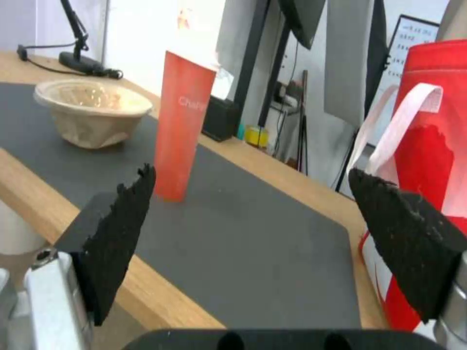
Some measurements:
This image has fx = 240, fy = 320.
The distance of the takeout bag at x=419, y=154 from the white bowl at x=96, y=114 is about 0.46 meters.
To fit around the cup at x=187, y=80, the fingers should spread 0.07 meters.
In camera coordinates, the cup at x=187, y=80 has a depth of 0.33 meters.
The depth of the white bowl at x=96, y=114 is 0.39 meters.
